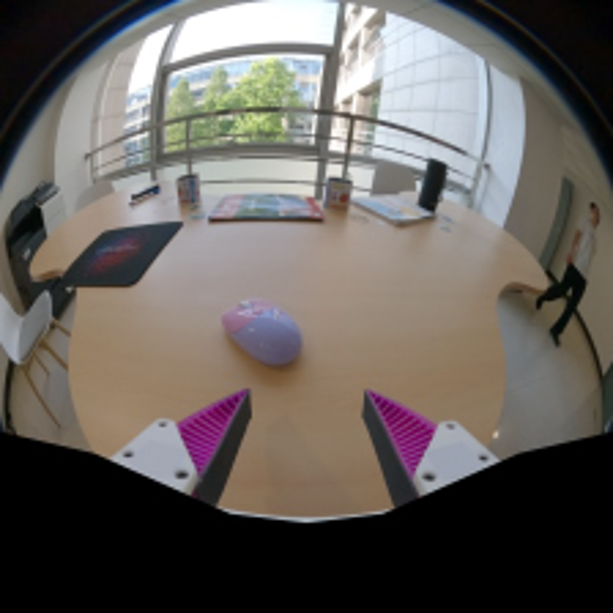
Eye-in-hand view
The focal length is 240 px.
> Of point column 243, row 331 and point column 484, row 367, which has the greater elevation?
point column 243, row 331
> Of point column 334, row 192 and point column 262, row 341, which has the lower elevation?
point column 262, row 341
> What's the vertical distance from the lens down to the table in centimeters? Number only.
21.8
